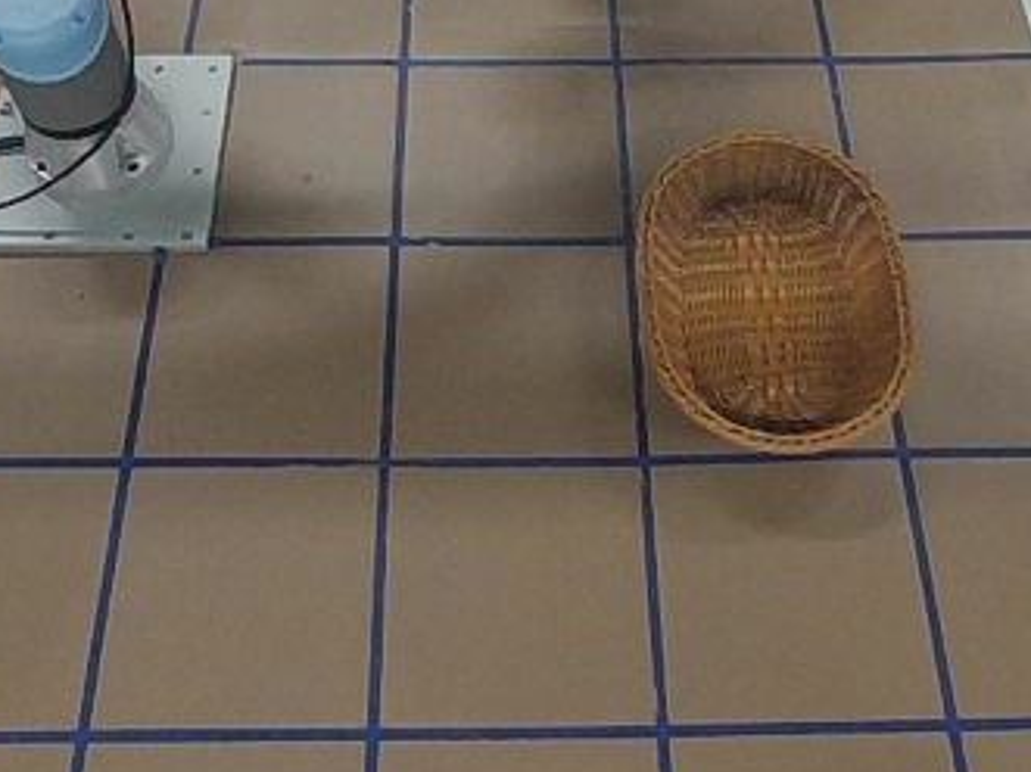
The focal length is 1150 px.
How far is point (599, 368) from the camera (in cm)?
110.9
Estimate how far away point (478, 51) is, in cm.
130.5
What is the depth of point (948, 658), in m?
0.97
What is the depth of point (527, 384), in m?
1.10
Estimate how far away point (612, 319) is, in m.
1.13
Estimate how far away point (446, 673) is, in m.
0.97
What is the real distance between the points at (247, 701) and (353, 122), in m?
0.61
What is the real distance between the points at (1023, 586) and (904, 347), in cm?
22.9
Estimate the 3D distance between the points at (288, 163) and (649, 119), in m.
0.39
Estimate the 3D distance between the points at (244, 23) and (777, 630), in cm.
87.1
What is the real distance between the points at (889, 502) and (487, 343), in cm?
40.0
